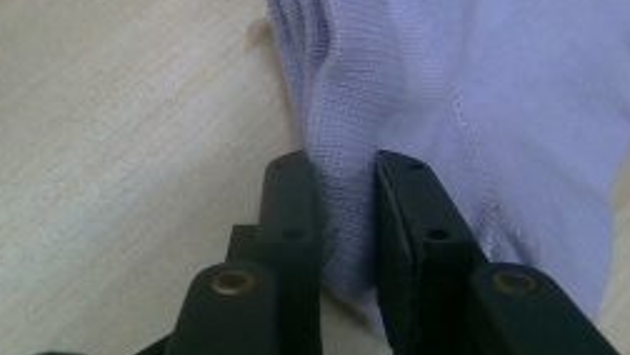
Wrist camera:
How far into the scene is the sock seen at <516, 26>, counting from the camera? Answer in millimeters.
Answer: The camera is 108mm from the sock seen at <516, 26>.
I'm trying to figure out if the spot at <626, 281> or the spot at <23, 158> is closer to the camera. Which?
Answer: Should be the spot at <23, 158>.
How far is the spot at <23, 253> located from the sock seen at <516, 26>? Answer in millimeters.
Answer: It comes to 105mm.
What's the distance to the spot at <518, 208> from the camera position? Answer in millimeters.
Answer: Maybe 100mm.
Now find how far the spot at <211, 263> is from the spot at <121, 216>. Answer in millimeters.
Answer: About 20mm apart.
